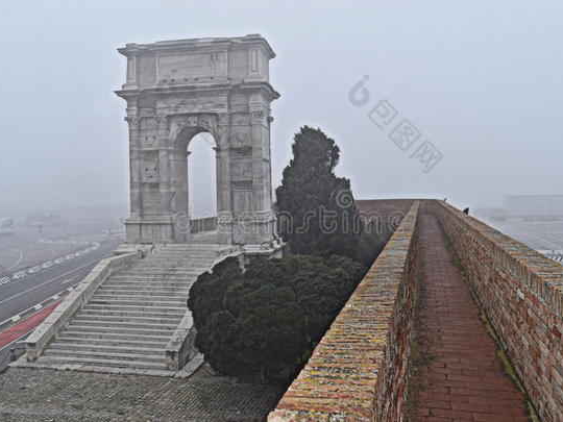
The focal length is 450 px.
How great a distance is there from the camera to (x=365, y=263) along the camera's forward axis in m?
23.4

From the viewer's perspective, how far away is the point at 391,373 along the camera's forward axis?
3.61 meters

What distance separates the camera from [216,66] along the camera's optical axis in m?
21.6

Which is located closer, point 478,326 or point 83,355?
point 478,326

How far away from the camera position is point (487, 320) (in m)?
7.39

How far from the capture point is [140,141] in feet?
73.8

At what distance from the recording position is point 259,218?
70.7ft

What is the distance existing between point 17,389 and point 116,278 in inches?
248

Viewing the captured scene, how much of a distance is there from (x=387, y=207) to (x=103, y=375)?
28.2 metres

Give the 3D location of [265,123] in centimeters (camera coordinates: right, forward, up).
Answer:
(-78, 2214, 427)

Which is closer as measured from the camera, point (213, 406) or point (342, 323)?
point (342, 323)

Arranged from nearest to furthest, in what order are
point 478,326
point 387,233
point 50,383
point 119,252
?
point 478,326
point 50,383
point 119,252
point 387,233

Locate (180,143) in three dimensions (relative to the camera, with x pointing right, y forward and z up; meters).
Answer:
(-5.01, 22.79, 3.38)

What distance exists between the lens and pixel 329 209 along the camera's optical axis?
2401 centimetres

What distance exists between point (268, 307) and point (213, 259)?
7658 millimetres

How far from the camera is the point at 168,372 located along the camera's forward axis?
1411 cm

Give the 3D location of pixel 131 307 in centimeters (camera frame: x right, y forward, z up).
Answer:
(-567, 1740, -368)

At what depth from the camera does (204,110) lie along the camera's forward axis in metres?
21.6

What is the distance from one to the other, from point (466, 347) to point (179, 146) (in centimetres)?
1888

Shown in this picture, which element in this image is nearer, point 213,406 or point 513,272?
point 513,272

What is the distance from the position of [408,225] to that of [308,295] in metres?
3.60

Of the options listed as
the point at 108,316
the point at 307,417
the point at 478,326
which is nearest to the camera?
the point at 307,417

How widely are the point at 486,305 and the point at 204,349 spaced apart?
8.41 metres
